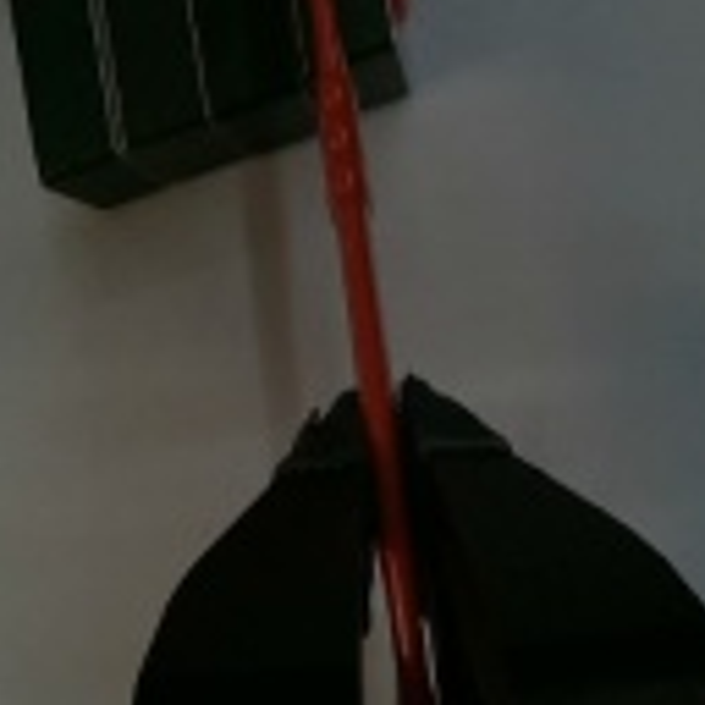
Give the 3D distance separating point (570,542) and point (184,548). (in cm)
Just about 15.7 cm.
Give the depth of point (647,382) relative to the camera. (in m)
The camera is 0.213 m from point (647,382).
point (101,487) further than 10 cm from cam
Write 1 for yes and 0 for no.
1
